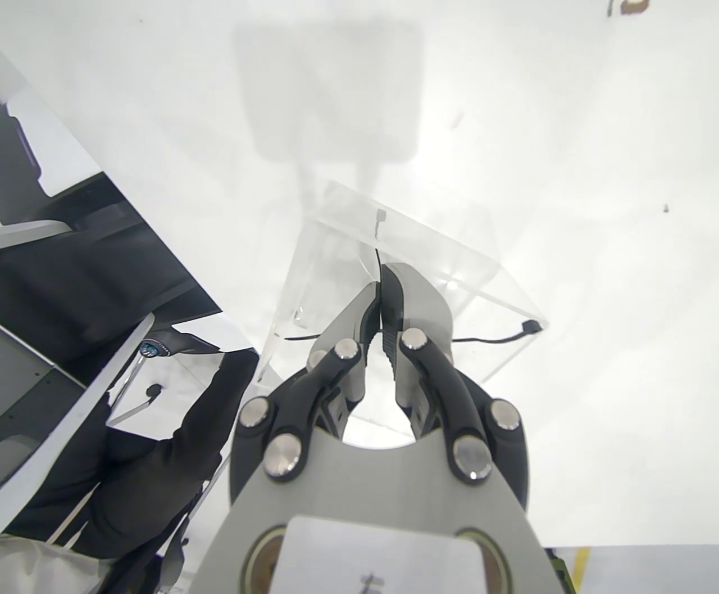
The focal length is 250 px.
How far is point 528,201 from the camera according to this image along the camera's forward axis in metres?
0.112

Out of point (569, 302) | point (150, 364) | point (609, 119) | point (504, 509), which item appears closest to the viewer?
point (504, 509)

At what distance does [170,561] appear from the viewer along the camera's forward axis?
0.755 meters

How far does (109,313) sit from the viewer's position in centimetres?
42.9

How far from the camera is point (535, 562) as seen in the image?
1.74 inches

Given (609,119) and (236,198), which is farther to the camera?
(236,198)

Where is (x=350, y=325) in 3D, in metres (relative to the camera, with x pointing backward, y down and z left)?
(-0.097, 0.019, 0.012)

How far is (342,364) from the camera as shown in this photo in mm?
81

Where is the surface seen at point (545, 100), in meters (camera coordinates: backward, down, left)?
(-0.093, -0.066, -0.061)

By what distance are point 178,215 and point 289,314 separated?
0.247 feet

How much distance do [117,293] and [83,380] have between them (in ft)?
0.505

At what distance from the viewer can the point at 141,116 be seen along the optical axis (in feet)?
0.338

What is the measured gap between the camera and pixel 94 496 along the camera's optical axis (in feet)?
2.056

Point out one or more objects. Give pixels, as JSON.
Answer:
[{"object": "clear block", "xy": [476, 271]}, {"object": "zip tie", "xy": [381, 218]}]

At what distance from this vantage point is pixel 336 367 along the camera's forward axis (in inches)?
3.16

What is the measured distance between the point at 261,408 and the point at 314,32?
0.409ft

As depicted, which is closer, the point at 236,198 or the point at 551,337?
the point at 236,198

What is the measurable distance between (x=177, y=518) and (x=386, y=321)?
1.136 m
